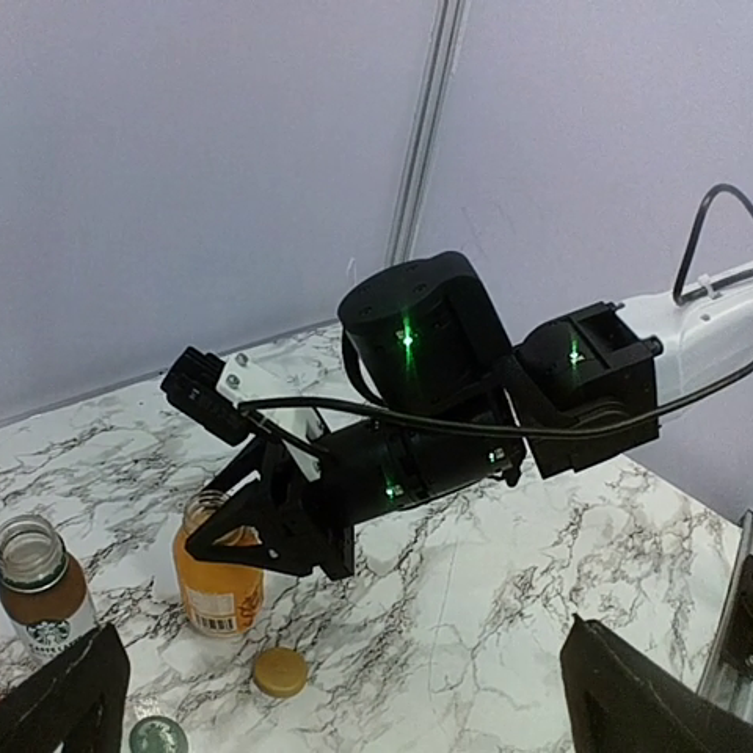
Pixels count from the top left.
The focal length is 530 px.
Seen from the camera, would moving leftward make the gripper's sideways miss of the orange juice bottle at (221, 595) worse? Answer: No
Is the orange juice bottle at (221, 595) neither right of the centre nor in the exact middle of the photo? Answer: Yes
